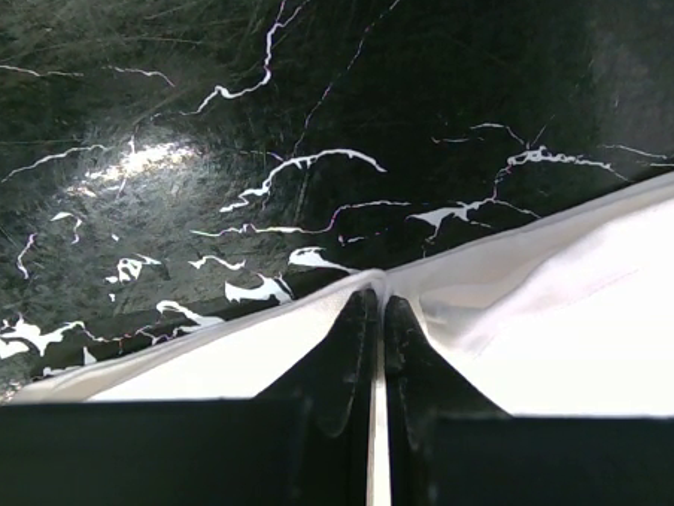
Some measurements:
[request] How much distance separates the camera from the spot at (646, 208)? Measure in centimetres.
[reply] 14.0 cm
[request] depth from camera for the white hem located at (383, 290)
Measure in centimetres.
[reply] 15.5 cm
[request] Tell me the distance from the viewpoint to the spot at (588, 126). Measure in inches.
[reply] 5.4 in
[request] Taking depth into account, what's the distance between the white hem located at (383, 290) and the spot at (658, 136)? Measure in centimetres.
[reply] 8.0 cm
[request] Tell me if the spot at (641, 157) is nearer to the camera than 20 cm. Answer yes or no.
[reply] yes
